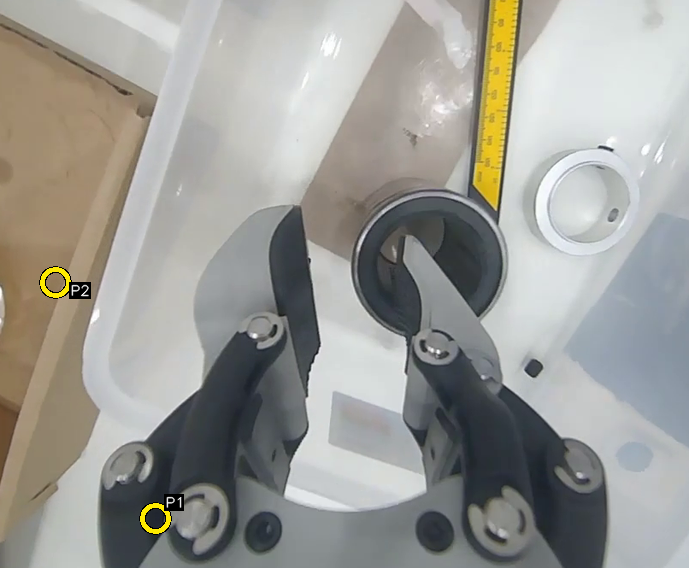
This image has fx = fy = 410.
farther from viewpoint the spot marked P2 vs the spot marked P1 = the spot marked P2
